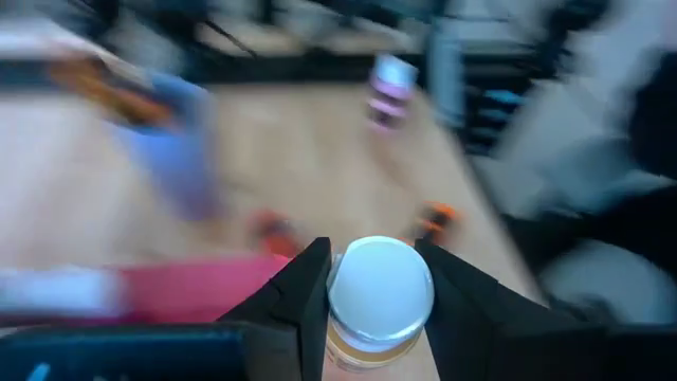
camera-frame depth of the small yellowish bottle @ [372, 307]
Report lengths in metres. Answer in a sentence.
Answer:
Seen from the camera, the small yellowish bottle @ [372, 307] lies at a depth of 0.080 m.
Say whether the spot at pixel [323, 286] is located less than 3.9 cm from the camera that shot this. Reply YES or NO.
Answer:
NO.
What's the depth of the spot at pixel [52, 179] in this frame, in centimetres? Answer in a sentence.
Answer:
Measured from the camera, the spot at pixel [52, 179] is 37.3 cm away.
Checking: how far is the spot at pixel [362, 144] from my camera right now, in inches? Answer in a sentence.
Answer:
The spot at pixel [362, 144] has a depth from the camera of 18.1 in.
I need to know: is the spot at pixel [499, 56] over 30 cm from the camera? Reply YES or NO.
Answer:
YES.
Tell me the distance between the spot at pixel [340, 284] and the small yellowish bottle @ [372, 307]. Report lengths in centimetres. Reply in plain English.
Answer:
Straight-line distance, the spot at pixel [340, 284] to the small yellowish bottle @ [372, 307]: 0.9 cm.
